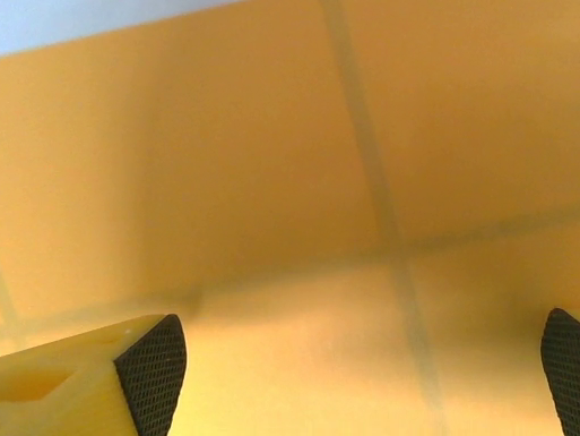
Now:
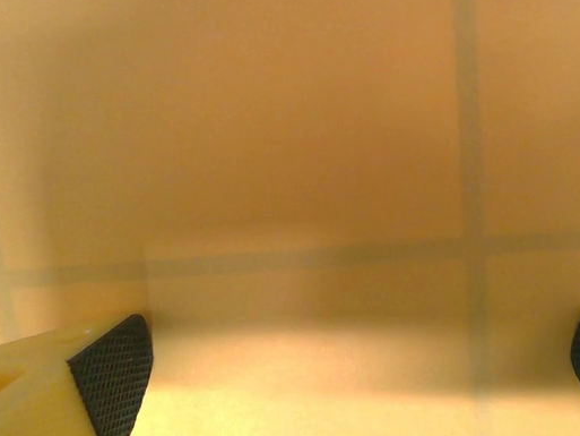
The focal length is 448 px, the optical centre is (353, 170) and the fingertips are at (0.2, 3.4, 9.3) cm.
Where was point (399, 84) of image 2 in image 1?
[300, 121]
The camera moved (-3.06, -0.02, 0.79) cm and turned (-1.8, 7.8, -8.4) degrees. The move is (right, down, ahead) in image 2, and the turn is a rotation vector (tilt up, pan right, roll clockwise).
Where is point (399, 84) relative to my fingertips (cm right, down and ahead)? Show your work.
In image 1: (300, 121)
Lens distortion: small
Corrected for the turn = (300, 121) rotated by (1.8, -7.8, 8.4) degrees = (246, 93)
Shift in x = 246 − 399 = -153 px
Pixels from centre = 246 − 353 = -107 px
Depth = (focal length × move right − pixels from centre × move ahead) / shift = (448 × (-3.06) − (-107) × 0.79) / (-153) = (-1370.88 − (-84.53)) / (-153) = -1286.35 / (-153) = 8.4 cm
Right of the camera = (x − centre x) × depth / focal length = (399 − 353) × 8.4 / 448 = 0.9 cm
Down from the camera = (y − centre y) × depth / focal length = (84 − 170) × 8.4 / 448 = -1.6 cm
From the fingertips = (right, down, depth) − fingertips = (0.9, -1.6, 8.4) − (0.2, 3.4, 9.3) = (0.7, -5.0, -0.9) cm
Between the fingers? no
